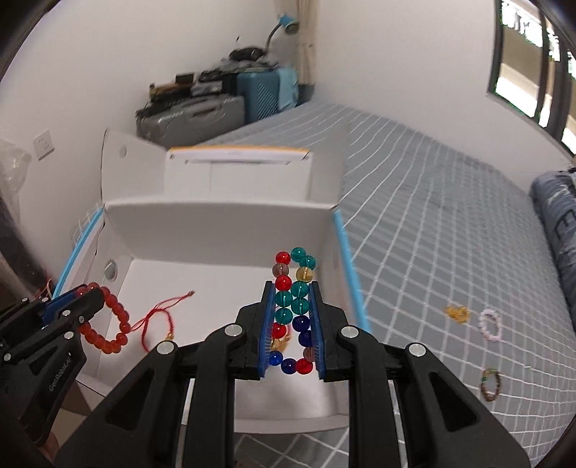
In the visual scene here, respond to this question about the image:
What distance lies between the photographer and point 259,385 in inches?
8.29

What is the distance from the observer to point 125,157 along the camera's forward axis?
0.910ft

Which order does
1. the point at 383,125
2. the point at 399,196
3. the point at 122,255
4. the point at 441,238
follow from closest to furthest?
the point at 122,255, the point at 441,238, the point at 399,196, the point at 383,125

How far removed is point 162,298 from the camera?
27.4cm

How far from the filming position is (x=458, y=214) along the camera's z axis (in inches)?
21.36

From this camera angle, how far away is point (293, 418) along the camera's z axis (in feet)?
0.60

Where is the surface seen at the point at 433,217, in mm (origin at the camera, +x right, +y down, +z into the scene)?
(374, -46, 511)

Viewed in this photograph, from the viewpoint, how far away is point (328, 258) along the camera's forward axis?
0.28 m

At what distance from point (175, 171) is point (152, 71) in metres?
0.66

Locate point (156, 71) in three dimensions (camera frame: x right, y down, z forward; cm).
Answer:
(-59.0, -69.9, 61.6)

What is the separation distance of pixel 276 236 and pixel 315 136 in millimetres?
654

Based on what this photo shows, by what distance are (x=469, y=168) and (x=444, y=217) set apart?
55.0 cm

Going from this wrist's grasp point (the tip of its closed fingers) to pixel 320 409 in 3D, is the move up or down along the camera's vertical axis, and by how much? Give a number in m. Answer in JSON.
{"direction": "down", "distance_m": 0.164}

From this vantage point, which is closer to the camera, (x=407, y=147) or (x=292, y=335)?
(x=292, y=335)

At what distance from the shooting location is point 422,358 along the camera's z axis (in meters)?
0.05

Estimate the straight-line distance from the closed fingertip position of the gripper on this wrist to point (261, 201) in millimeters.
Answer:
153

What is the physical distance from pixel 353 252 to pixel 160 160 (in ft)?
1.47

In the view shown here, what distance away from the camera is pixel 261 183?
47.0 centimetres

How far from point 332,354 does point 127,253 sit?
376 millimetres

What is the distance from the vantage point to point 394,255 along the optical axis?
0.38 metres

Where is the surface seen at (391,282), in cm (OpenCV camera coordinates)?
(16.0, 7.9, 33.5)

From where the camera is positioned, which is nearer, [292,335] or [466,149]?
[292,335]

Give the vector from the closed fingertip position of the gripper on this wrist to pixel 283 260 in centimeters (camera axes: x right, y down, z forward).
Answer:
(-0.8, -2.1, 0.2)

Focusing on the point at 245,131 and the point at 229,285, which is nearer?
the point at 229,285

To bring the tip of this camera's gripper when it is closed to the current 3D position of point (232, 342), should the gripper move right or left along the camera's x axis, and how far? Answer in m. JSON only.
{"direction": "left", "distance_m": 0.022}

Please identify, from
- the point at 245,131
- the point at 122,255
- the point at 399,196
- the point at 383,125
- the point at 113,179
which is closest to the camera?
the point at 113,179

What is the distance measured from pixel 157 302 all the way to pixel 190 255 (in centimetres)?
9.0
